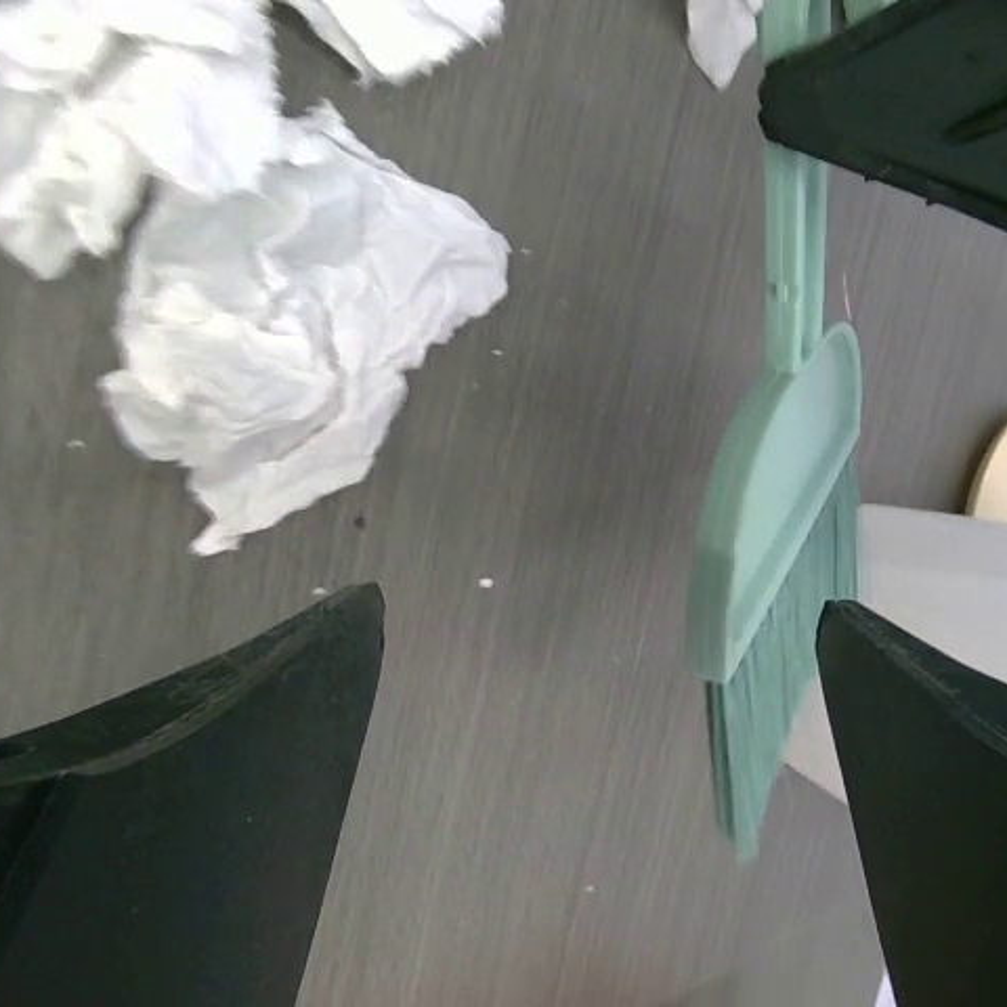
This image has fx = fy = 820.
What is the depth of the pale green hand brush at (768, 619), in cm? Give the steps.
Real size ≈ 14.3 cm
Edges: (734, 838), (826, 254)
Apparent size = √((826 - 734)² + (838 - 254)²) = 591 px
Depth = focal length · real size / apparent size = 820 · 14.3 / 591 = 19.8 cm
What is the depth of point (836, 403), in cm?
21.0
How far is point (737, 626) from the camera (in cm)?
17.5
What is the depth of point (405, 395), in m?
0.253
